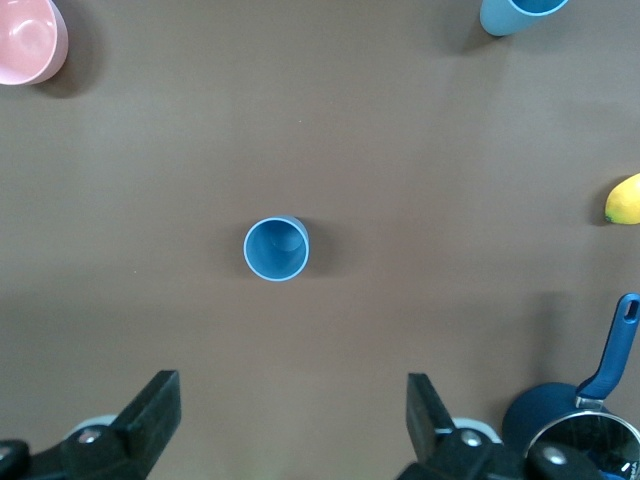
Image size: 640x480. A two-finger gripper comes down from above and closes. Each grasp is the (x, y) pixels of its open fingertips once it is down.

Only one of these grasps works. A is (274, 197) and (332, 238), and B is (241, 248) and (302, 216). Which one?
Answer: B

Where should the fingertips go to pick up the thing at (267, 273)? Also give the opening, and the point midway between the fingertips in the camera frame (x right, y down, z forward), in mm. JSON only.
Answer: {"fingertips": [[249, 225], [299, 275]], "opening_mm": 90, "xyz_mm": [-61, 12, 495]}

